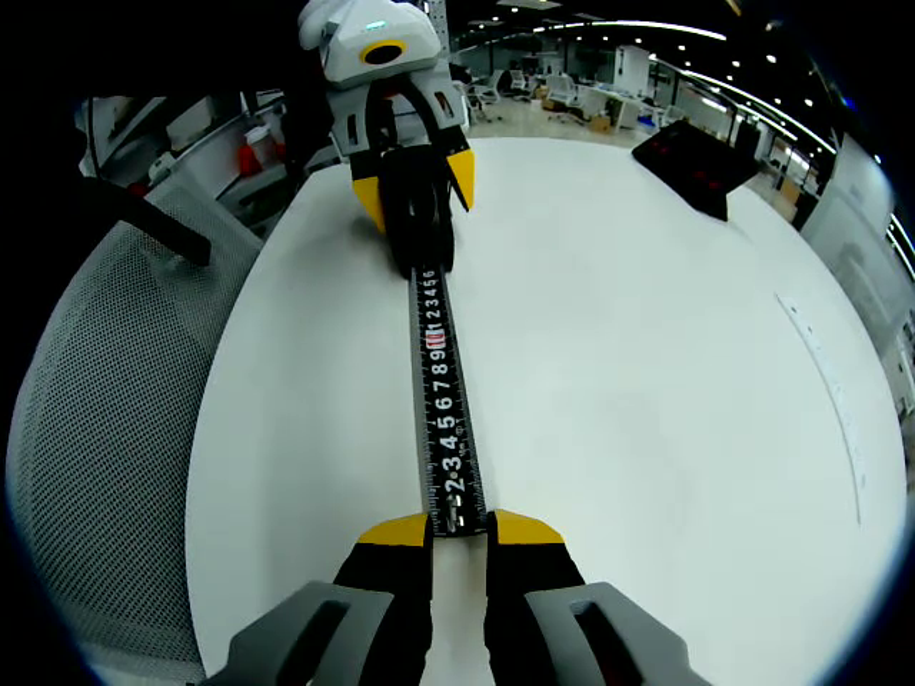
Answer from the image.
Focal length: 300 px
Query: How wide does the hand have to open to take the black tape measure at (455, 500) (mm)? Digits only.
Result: 25
